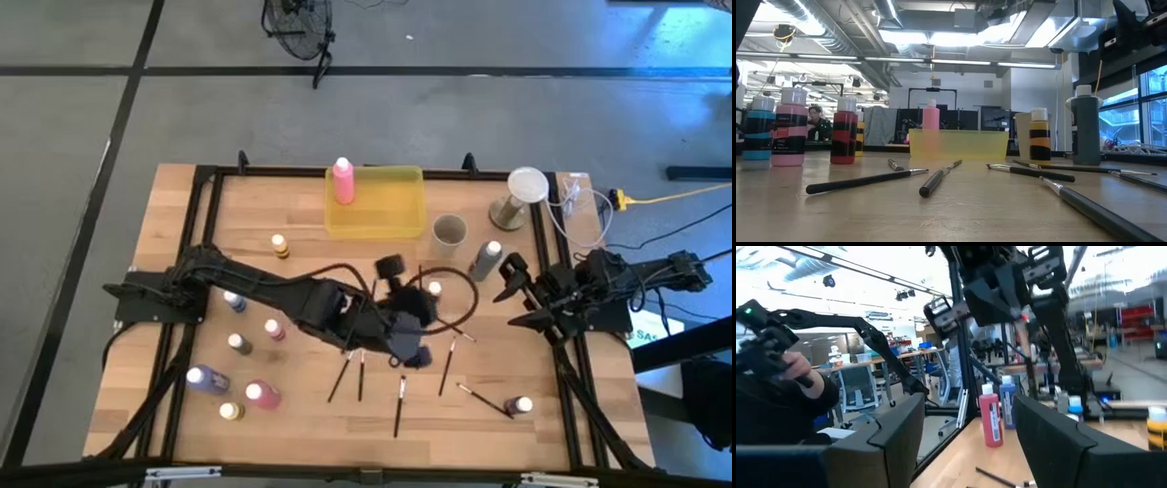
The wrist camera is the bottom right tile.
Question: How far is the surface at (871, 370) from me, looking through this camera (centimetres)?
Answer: About 348.0 centimetres

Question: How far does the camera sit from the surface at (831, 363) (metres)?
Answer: About 3.419 metres

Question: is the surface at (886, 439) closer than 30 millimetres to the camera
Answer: No

